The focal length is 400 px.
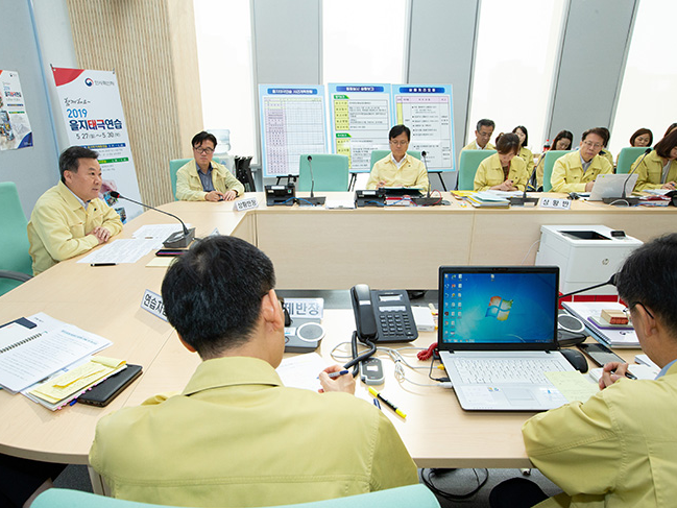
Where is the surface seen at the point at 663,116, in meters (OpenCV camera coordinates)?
(4.58, -1.94, 5.73)

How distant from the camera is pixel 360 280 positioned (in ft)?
9.88

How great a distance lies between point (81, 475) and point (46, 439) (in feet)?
3.12

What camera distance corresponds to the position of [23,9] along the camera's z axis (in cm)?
356

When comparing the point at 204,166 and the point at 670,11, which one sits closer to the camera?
the point at 204,166

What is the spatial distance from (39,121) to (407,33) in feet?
13.9

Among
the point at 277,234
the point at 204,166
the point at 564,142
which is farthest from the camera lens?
the point at 564,142

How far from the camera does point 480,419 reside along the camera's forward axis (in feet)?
3.29

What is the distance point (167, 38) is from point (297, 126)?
1.65 m

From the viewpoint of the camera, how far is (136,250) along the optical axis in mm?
2062

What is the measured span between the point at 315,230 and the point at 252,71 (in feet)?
10.9

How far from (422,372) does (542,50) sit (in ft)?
18.8

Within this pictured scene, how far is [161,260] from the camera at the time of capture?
76.5 inches

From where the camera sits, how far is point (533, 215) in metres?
2.91

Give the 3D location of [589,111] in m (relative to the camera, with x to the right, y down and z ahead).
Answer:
(3.41, -1.94, 5.51)

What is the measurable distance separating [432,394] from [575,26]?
5941mm

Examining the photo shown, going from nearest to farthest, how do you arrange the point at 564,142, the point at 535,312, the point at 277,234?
1. the point at 535,312
2. the point at 277,234
3. the point at 564,142

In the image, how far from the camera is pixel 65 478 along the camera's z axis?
1.59 m

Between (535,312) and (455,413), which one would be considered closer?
(455,413)

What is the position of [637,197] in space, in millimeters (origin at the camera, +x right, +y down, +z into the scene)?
(2315, -436, 3147)

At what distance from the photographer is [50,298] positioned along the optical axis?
1.53m

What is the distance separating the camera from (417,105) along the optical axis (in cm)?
516

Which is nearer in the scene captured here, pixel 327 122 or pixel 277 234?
pixel 277 234
